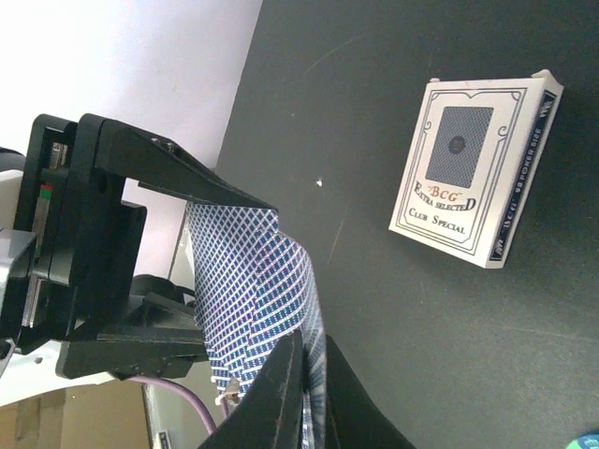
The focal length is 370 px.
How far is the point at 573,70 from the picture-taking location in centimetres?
16.4

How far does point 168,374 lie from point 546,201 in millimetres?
323

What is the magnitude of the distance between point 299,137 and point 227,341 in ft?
0.816

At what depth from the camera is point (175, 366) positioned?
0.332m

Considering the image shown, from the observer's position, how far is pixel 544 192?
6.70 inches

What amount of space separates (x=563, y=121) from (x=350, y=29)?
19.4cm

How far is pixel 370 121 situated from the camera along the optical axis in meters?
0.274

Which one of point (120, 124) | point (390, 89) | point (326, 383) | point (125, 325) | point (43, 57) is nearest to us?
point (326, 383)

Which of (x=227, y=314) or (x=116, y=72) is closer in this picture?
(x=227, y=314)

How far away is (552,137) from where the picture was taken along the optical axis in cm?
16.9

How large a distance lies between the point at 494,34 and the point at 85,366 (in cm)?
26.1

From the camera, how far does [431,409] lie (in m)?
0.213

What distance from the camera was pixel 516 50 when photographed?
186 millimetres

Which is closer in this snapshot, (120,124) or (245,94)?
(120,124)

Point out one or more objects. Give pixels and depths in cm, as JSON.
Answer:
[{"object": "white card box", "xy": [477, 169], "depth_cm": 17.9}]

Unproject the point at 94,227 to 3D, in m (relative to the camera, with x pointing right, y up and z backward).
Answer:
(-0.084, -0.001, -0.153)

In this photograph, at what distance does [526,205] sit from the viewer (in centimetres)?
17.7

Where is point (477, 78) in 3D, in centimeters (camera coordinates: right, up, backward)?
(10.2, 8.3, -20.3)
